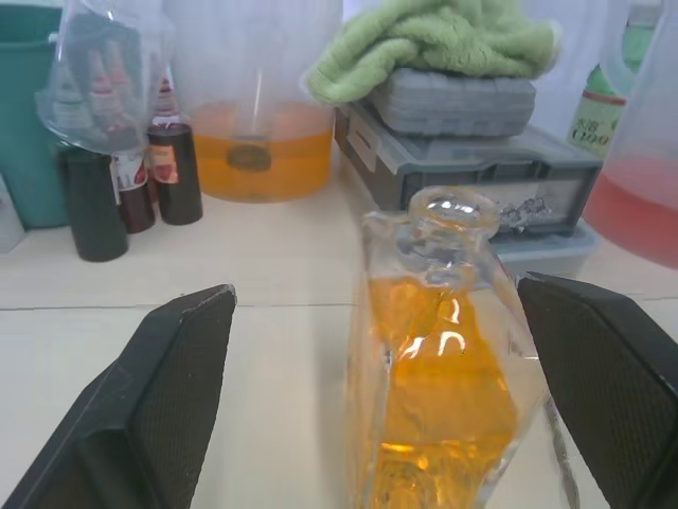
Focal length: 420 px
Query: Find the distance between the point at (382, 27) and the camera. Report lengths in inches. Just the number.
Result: 11.9
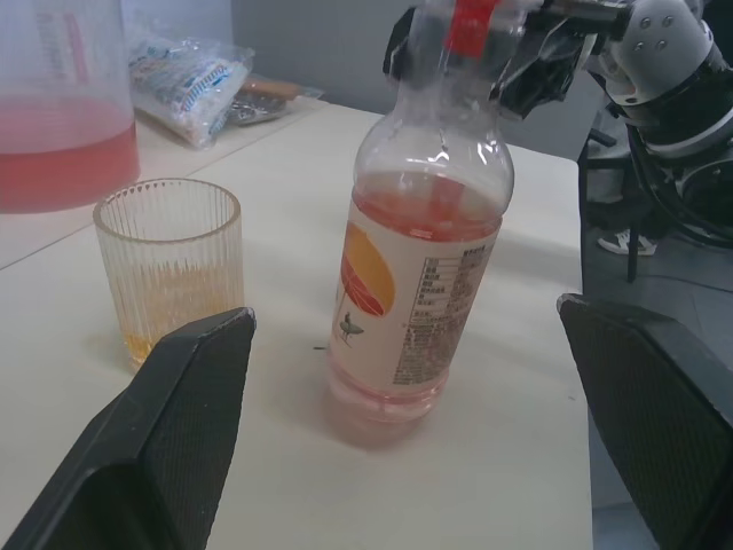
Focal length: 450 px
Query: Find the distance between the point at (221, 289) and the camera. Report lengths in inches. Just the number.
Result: 9.1
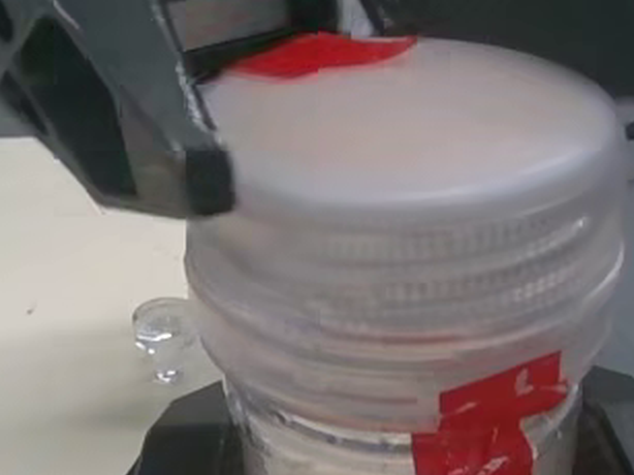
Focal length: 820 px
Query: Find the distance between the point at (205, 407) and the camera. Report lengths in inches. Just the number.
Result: 3.0
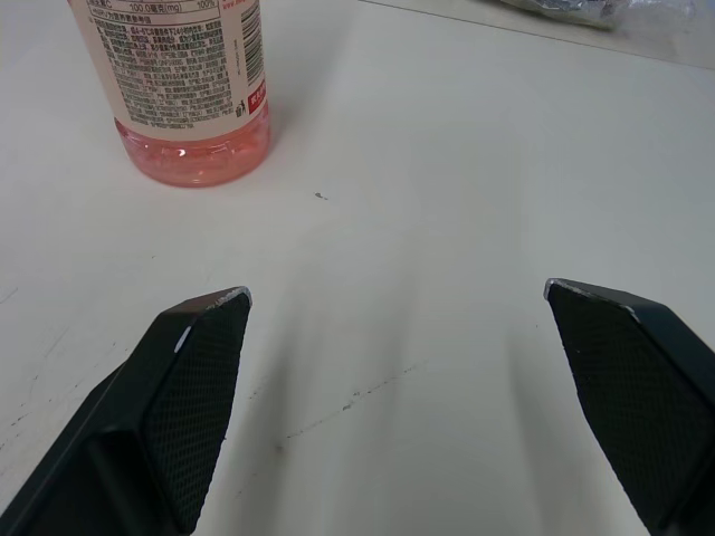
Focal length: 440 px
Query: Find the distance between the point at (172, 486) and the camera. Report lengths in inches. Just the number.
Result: 2.5
